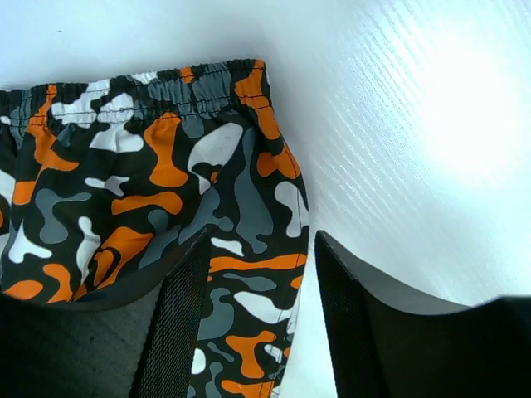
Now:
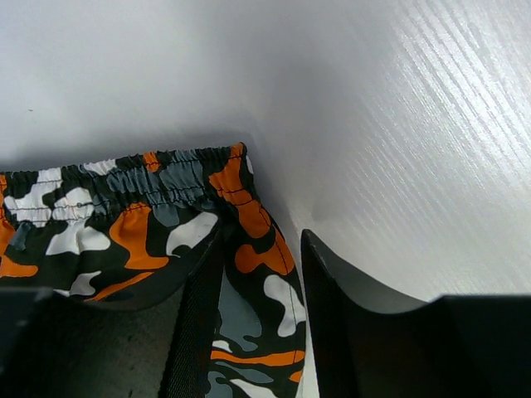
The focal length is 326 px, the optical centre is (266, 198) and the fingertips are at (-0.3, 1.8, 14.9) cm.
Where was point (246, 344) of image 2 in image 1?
[257, 245]
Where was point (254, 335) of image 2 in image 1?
[266, 233]
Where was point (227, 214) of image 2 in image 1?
[248, 119]
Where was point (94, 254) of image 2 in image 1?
[128, 155]
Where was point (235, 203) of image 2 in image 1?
[255, 107]
